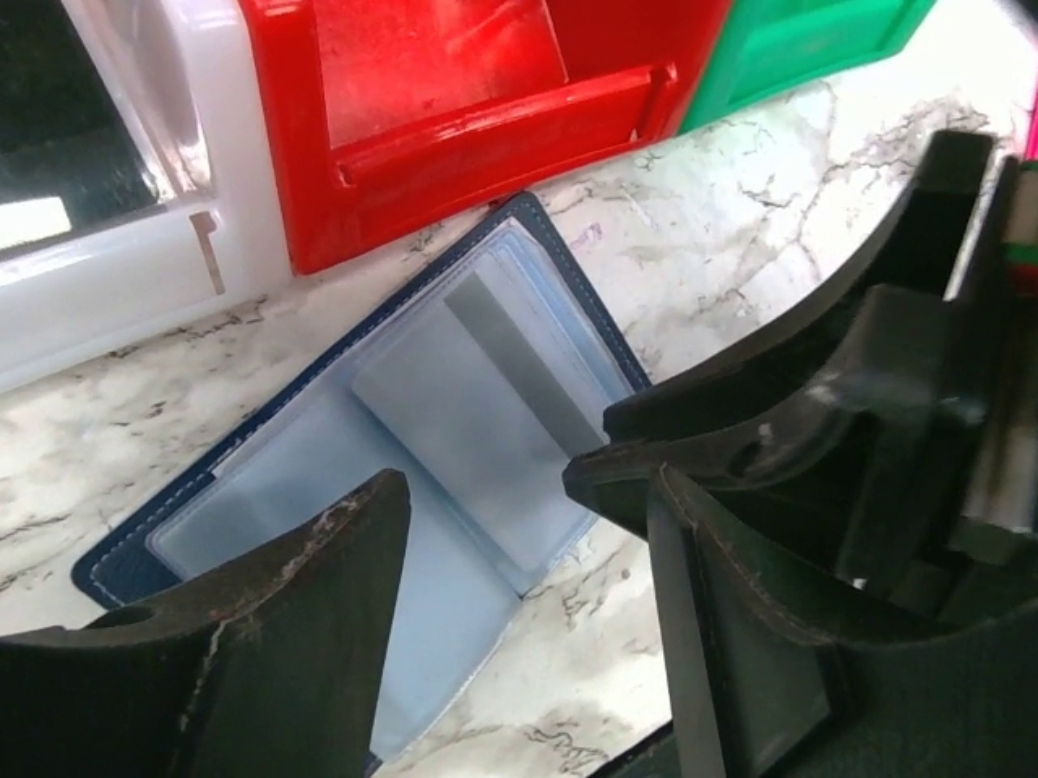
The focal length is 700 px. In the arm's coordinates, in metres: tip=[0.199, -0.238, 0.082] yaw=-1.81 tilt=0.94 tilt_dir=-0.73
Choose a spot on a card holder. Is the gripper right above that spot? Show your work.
Card holder: at (459, 393)
Going straight down, the gripper lands at: (418, 447)
Gap right in the image ≈ 0.013 m
Gap up in the image ≈ 0.015 m
Image right, in the arm's axes = (cos(yaw), sin(yaw)) = (cos(-1.81), sin(-1.81)) = (-0.237, -0.972)
Image up, in the arm's axes = (-sin(yaw), cos(yaw)) = (0.972, -0.237)
Move = gap right * image right + gap up * image up = 0.013 * (-0.237, -0.972) + 0.015 * (0.972, -0.237) = (0.011, -0.016) m
Target = tip + move = (0.199, -0.238) + (0.011, -0.016) = (0.210, -0.254) m
Distance to move = sqrt(0.011^2 + (-0.016)^2) = 0.019 m
Lined up (within 0.02 m)? 0.019 < 0.02, so yes
